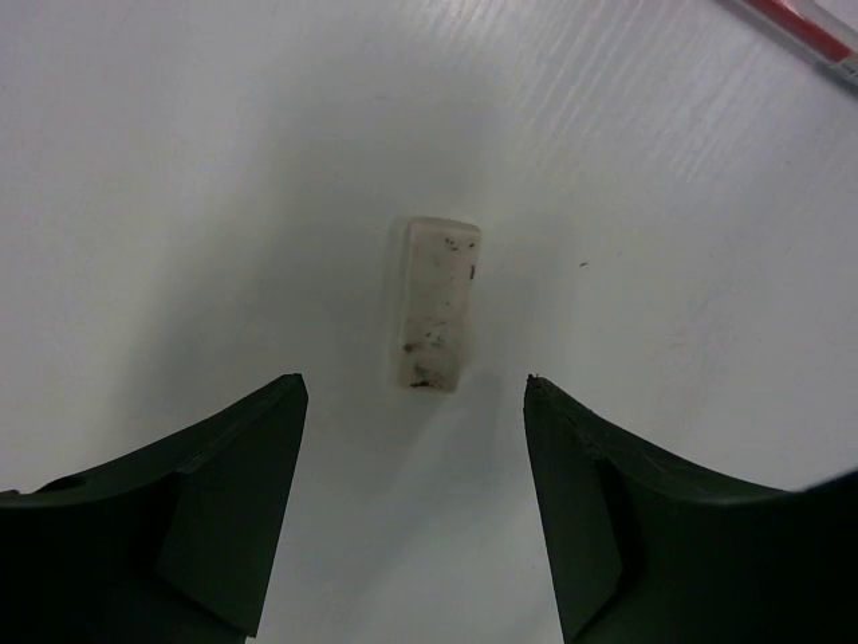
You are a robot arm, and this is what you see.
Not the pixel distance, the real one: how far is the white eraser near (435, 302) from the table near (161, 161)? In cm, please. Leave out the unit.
8.8
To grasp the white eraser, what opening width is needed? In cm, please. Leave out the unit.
2.1
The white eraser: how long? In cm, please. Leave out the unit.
5.4
